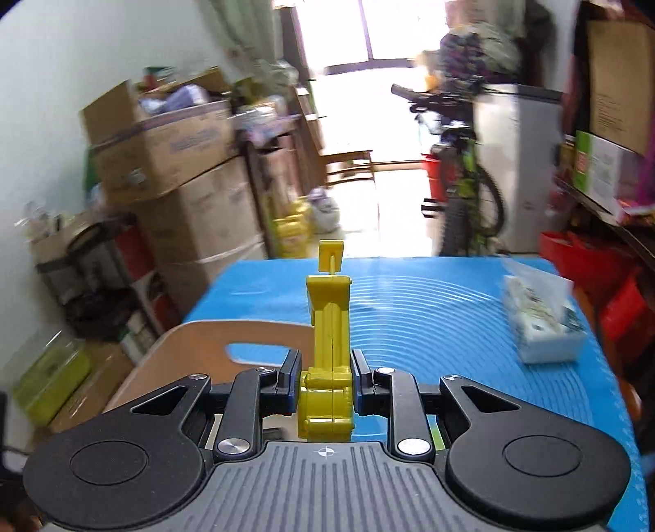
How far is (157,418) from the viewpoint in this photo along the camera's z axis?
62 mm

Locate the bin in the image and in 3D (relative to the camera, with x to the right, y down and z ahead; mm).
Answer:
(196, 347), at (-145, 68, 321)

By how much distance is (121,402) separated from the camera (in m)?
0.230

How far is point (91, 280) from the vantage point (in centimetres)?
95.0

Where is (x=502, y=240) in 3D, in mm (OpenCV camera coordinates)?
(910, -241, 1374)

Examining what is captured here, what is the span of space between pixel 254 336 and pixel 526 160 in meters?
1.346

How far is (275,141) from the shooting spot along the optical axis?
1.567 meters

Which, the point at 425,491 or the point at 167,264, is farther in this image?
the point at 167,264

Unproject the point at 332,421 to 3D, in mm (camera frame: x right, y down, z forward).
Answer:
(3, 47, 100)

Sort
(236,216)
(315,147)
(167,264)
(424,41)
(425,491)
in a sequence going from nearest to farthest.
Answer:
(425,491) < (167,264) < (236,216) < (315,147) < (424,41)

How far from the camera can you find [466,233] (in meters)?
0.650

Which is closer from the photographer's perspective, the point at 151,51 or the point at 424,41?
the point at 151,51

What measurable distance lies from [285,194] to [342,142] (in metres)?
1.583

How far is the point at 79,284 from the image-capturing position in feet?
3.024

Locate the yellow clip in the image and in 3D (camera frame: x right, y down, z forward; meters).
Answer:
[328,351], at (0.001, 0.025, 0.119)

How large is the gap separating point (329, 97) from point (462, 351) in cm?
293.8

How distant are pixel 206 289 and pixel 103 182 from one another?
0.519 m

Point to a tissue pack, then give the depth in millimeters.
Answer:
(545, 323), 299 millimeters

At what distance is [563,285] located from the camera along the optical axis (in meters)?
0.267

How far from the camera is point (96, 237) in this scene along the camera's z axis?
0.793m
